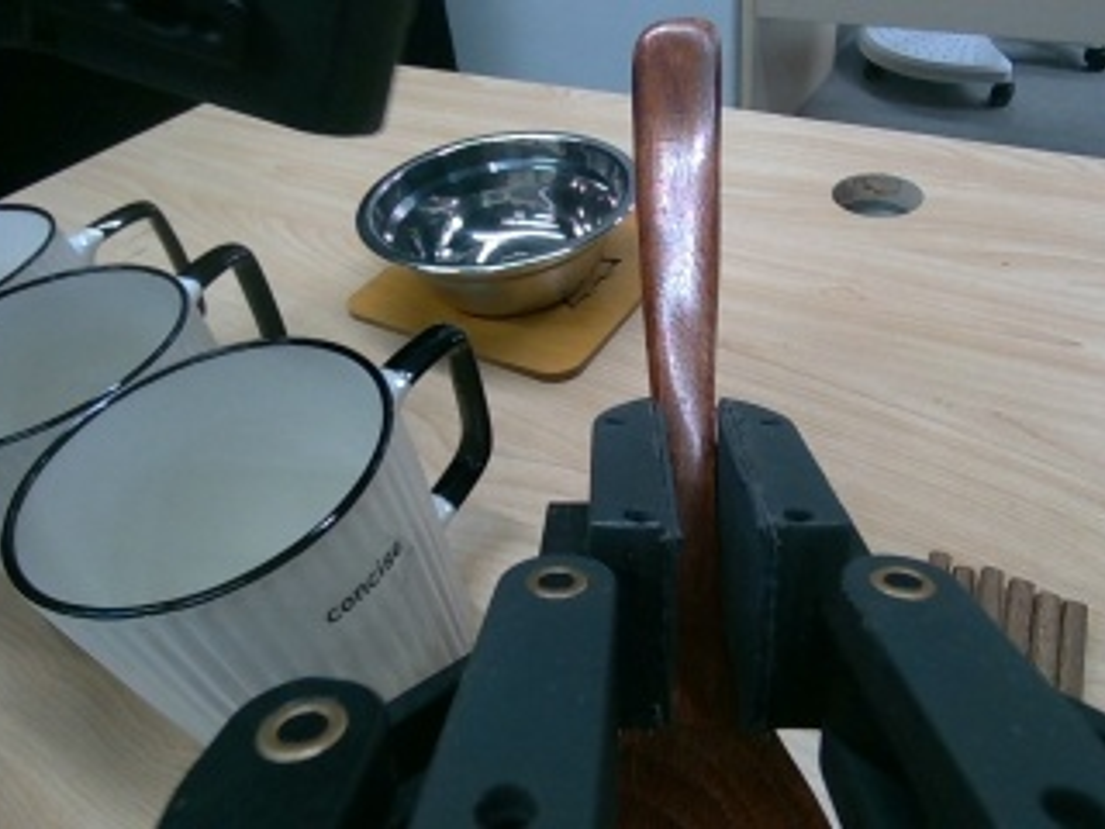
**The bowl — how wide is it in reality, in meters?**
0.122 meters

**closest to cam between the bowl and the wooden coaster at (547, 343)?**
the wooden coaster

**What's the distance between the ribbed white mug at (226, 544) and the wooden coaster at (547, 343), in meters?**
0.168 meters

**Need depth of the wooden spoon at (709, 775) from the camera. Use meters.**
0.083 meters

